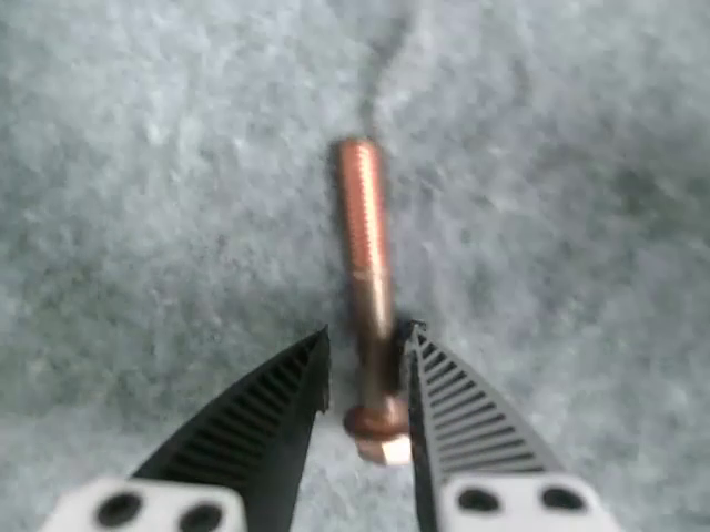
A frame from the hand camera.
I'd like to know which is nearer the camera: the copper-coloured threaded bolt at 366,255 or the point at 397,498.
the copper-coloured threaded bolt at 366,255

I'd like to know which is nearer the camera: the point at 525,101 or the point at 642,486.
the point at 525,101

I'd like to know which is nearer the camera: the point at 479,420 or the point at 229,278.
the point at 479,420

I'd like to know which is nearer the camera: the point at 165,416 or the point at 285,464.
the point at 285,464

